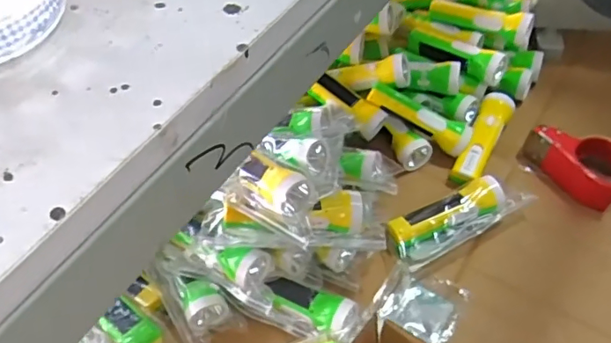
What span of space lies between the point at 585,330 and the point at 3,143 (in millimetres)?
680

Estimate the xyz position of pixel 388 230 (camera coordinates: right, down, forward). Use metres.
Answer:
(0.115, 0.082, 0.744)

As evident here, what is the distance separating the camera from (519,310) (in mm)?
683

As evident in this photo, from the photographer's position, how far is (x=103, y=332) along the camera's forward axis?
0.630m

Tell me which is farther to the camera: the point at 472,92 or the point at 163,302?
the point at 472,92

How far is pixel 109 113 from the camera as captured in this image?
0.702 feet

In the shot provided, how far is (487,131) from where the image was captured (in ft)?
2.708

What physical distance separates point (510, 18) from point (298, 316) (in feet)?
1.905

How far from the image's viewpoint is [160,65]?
230 millimetres

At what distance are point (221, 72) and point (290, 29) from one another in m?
0.049

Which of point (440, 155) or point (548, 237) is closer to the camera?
point (548, 237)

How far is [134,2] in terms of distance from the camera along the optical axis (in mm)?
262

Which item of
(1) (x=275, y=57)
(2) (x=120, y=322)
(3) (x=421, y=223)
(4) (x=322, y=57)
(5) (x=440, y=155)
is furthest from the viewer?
(5) (x=440, y=155)

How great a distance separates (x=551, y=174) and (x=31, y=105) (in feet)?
2.509

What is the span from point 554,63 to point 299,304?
2.095 feet

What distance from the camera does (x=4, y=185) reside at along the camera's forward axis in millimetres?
194

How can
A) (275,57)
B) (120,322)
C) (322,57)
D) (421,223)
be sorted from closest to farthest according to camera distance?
1. (275,57)
2. (322,57)
3. (120,322)
4. (421,223)

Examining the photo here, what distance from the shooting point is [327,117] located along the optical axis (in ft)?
2.617

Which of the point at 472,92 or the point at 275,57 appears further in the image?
the point at 472,92

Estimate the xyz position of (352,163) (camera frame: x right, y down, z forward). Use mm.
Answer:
(65, -12, 740)

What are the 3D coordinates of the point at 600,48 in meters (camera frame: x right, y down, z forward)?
(0.534, -0.222, 0.971)

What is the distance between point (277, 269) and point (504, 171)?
1.250 feet

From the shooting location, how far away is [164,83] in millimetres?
222
